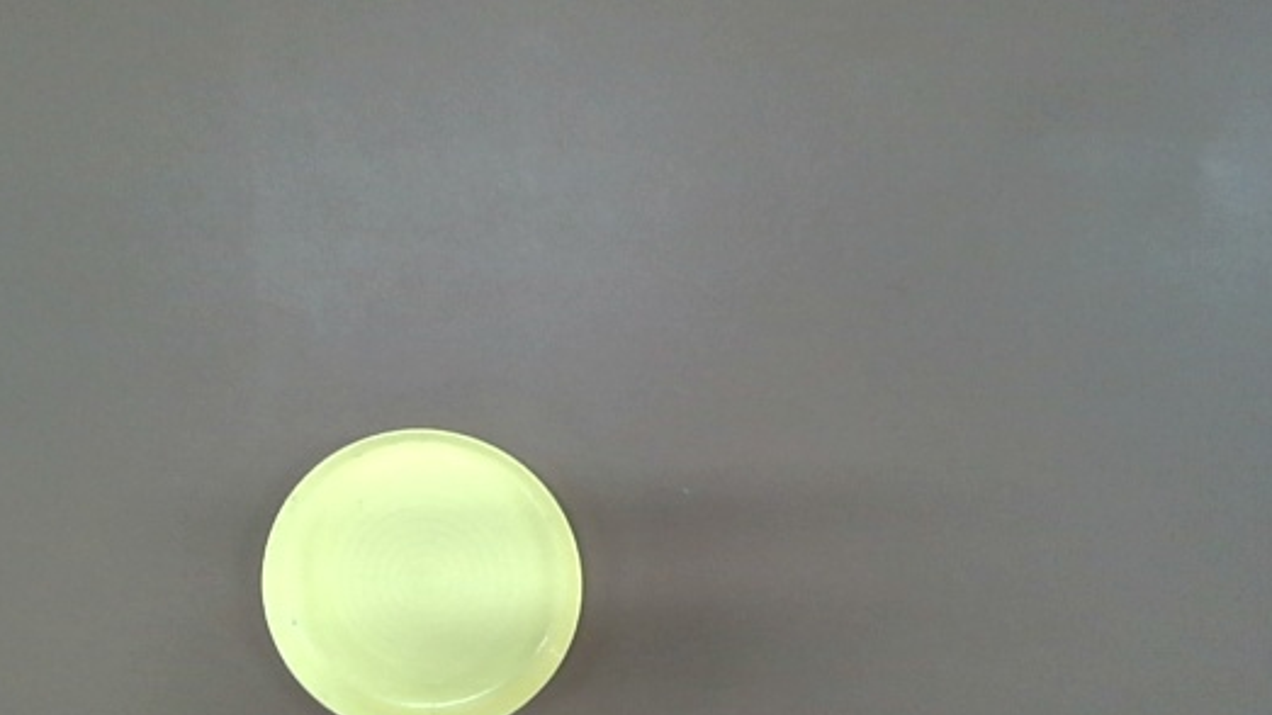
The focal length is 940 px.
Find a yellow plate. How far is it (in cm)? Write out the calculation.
Pixel: (424, 572)
Endpoints: (261, 584), (580, 584)
Apparent size = 580 - 261 = 319 px
Real size: about 18.7 cm
Depth = focal length * real size / apparent size = 940 * 18.7 / 319 = 55.1 cm
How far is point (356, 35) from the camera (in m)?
0.520
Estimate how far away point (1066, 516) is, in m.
0.564
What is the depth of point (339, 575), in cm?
55.7
